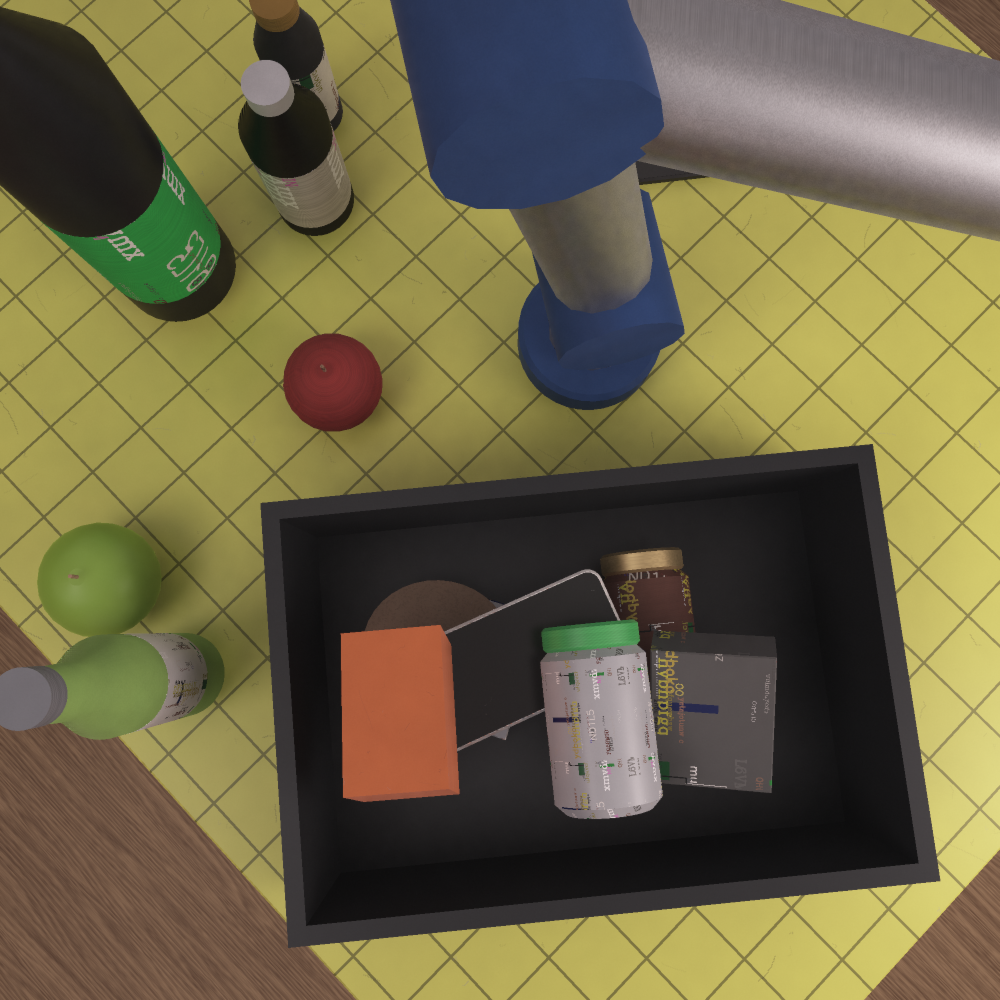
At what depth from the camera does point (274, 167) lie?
61.2 cm

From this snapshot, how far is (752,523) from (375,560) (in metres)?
0.280

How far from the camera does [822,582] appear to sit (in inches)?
25.77

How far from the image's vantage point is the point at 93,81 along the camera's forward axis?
476 millimetres

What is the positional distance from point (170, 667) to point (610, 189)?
383mm

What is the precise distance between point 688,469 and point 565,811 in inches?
8.55

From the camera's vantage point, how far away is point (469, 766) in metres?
0.661

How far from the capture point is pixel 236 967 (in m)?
1.350

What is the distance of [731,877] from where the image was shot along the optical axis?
54.9 cm

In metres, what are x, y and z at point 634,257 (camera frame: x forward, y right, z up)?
(0.487, 0.071, 0.127)

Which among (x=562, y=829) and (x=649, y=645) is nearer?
(x=649, y=645)

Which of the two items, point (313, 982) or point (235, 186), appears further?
point (313, 982)

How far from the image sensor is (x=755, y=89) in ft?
1.012

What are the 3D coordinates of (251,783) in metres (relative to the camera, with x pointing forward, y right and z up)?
(0.663, -0.178, -0.203)

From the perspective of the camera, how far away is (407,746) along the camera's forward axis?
1.687ft

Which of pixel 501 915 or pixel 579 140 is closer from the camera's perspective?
pixel 579 140

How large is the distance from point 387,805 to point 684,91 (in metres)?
0.517
